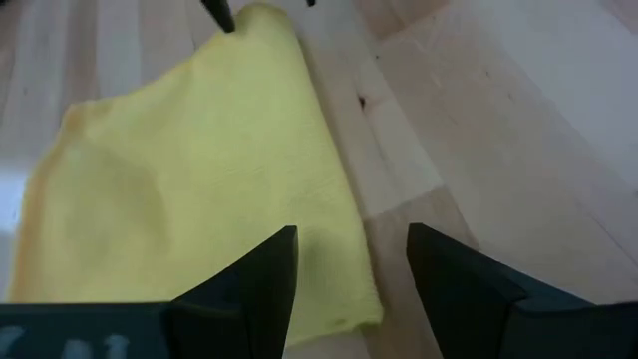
What planar move lines the claw up with the bright yellow microfiber towel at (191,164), no forward motion?
Options: 2.8 inches left, then 0.5 inches up | 2.8 inches right, then 0.5 inches up
Answer: 2.8 inches left, then 0.5 inches up
How far must I push the gripper forward so the fingertips line up with the bright yellow microfiber towel?
Options: 2.8 inches | 1.9 inches | 4.0 inches
Answer: 1.9 inches
